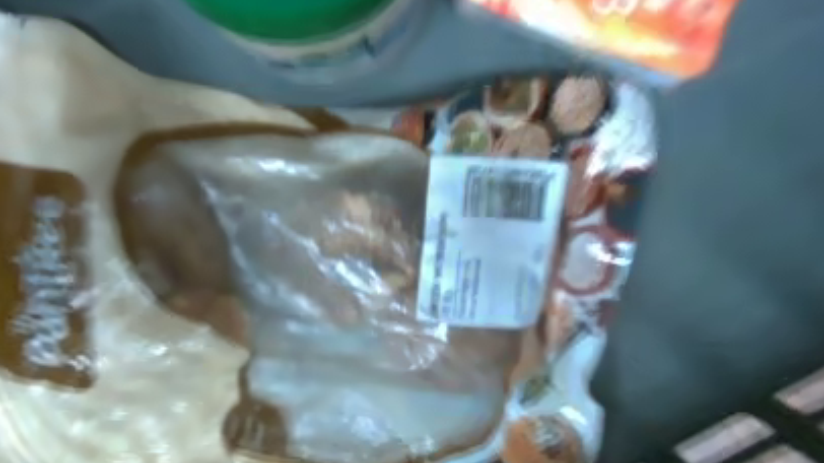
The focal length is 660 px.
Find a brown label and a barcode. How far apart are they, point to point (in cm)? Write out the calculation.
Brown label: pixel (13, 224), depth ≈ 20.9 cm
Barcode: pixel (504, 191), depth ≈ 20.2 cm
Offset in the image plane ≈ 15.6 cm
Depth offset = 20.9 − 20.2 = 0.7 cm
Distance = √(offset in the image plane² + depth offset²) = √(15.6² + 0.7²) = 15.6 cm
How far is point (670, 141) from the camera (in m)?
0.215
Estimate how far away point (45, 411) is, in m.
0.221
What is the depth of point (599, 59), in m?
0.200
